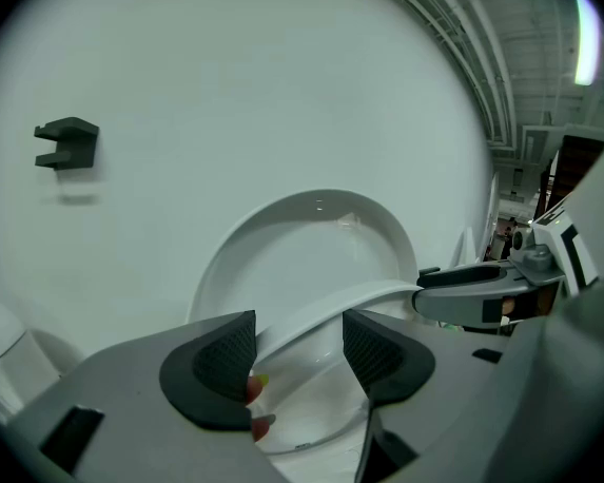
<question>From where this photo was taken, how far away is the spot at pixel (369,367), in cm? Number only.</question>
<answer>6.4</answer>
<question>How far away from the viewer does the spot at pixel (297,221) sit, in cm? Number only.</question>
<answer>18.6</answer>
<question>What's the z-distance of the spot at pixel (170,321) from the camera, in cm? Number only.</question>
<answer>24.9</answer>
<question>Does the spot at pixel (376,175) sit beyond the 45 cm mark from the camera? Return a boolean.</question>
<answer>false</answer>
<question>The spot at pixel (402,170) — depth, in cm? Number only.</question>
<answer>34.6</answer>
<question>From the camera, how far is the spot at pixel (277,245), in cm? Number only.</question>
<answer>18.2</answer>
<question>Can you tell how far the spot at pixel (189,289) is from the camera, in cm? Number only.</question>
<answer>25.7</answer>
